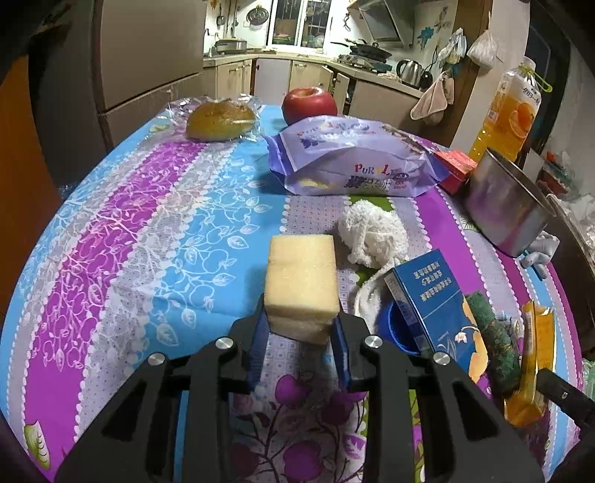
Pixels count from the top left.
What is the depth value of the table at (112, 282)? Round it. Use a full sentence.

The scene depth at the table at (112, 282) is 12 cm.

Can you tell me which is farther away, the blue cup at (396, 327) or the spot at pixel (315, 104)? Use a full sentence.

Checking the blue cup at (396, 327) against the spot at pixel (315, 104), the farther from the camera turns out to be the spot at pixel (315, 104).

please estimate depth for the spot at pixel (259, 167)
Round it. Use a full sentence.

The distance between the lens and the spot at pixel (259, 167) is 23 cm.

How far is the spot at pixel (183, 289) from me, looking through this camera? Round it. Use a full sentence.

The distance between the lens and the spot at pixel (183, 289) is 13 cm.

Checking: how far is the spot at pixel (348, 87) from my camera right now? Round it. Use a full sentence.

Seen from the camera, the spot at pixel (348, 87) lies at a depth of 114 cm.

I'd like the distance from the camera to the spot at pixel (307, 316). Round it. Use a full sentence.

The z-distance from the camera to the spot at pixel (307, 316) is 10 cm.

Quick one: depth of the spot at pixel (388, 130)? Round it. Use a full sentence.

Seen from the camera, the spot at pixel (388, 130) lies at a depth of 21 cm.

If I'm looking through this camera, how far away is the spot at pixel (414, 343)? Round it. Use a full sentence.

From the viewpoint of this photo, the spot at pixel (414, 343) is 12 cm away.

